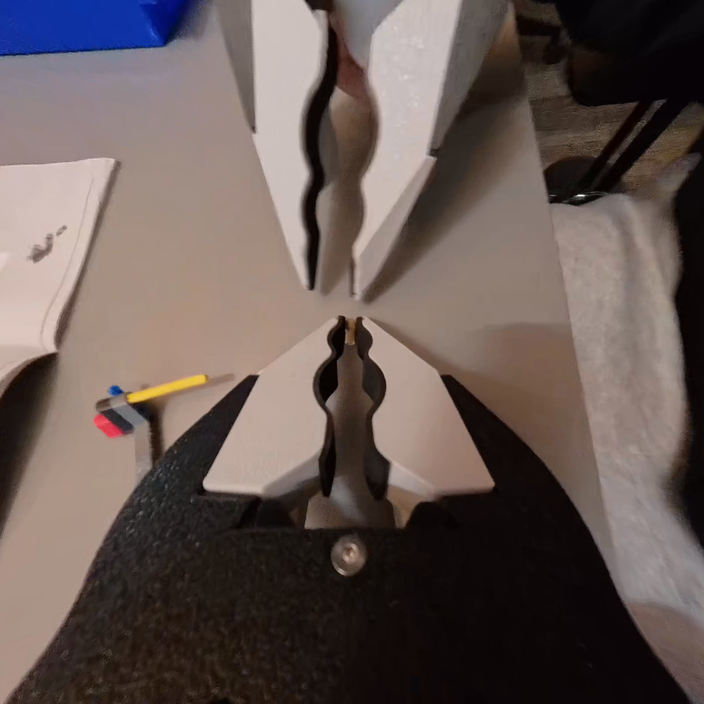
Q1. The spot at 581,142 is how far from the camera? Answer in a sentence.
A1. Looking through the camera, the spot at 581,142 is about 95.6 centimetres away.

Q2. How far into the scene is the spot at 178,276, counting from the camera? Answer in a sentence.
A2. The camera sees the spot at 178,276 at a depth of 17.8 centimetres.

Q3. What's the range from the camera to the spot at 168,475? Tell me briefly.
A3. The spot at 168,475 is at a depth of 6.6 centimetres.

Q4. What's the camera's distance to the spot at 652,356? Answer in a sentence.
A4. Seen from the camera, the spot at 652,356 lies at a depth of 15.5 centimetres.

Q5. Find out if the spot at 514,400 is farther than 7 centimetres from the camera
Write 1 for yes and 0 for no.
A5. 1

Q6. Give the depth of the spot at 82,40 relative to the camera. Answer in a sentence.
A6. The range from the camera to the spot at 82,40 is 23.2 centimetres.

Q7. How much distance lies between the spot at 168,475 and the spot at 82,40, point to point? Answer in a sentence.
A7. A straight line from the spot at 168,475 to the spot at 82,40 would be 36.2 centimetres long.

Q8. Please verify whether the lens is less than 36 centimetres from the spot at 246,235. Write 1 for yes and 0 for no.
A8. 1

